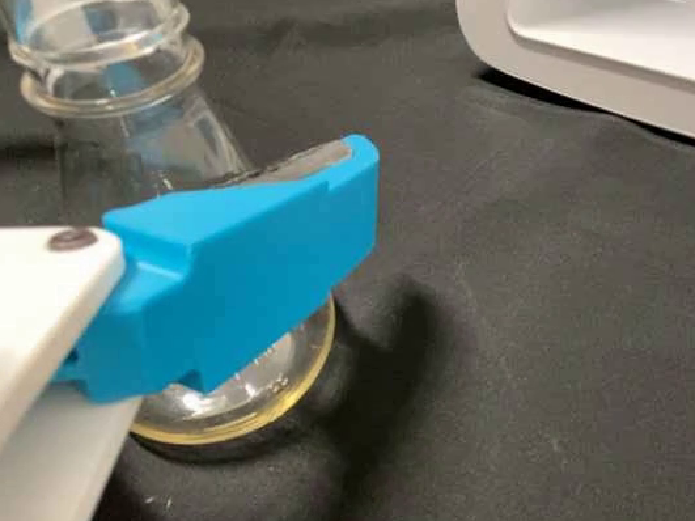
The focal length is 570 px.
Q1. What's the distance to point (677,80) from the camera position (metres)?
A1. Around 0.258 m.

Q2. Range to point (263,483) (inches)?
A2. It's about 6.7 in away.

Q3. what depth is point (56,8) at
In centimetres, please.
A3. Close to 11.3 cm.

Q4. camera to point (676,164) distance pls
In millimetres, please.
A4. About 259 mm.

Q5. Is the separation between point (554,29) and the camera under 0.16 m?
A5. No

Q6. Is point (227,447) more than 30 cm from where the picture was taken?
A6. No

